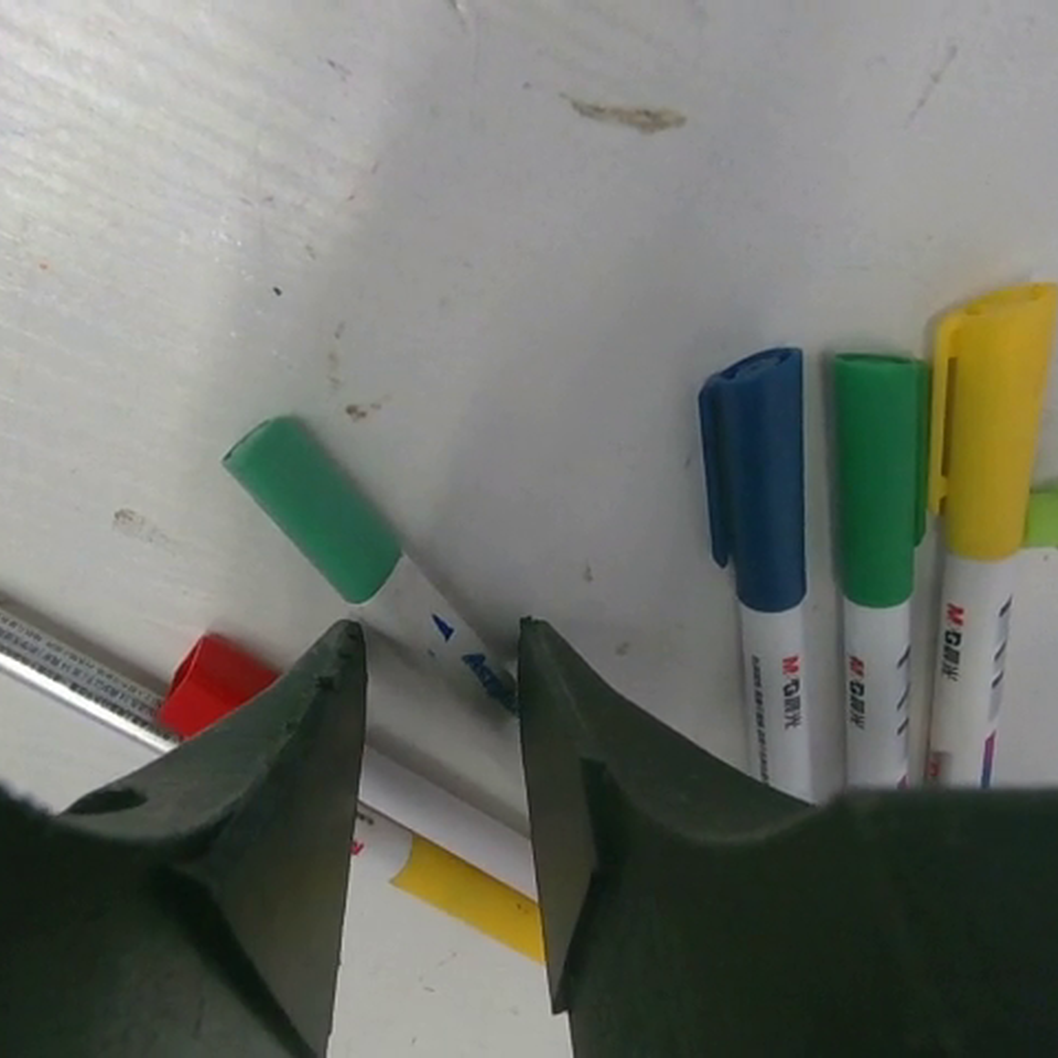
Not the length, the width: how wide is the cap seen at (748,402)? -> 14 mm
Not the length, the width: how wide is the green-ended pen seen at (294,479)? -> 12 mm
How long is it, the cap seen at (748,402)? -> 40 mm
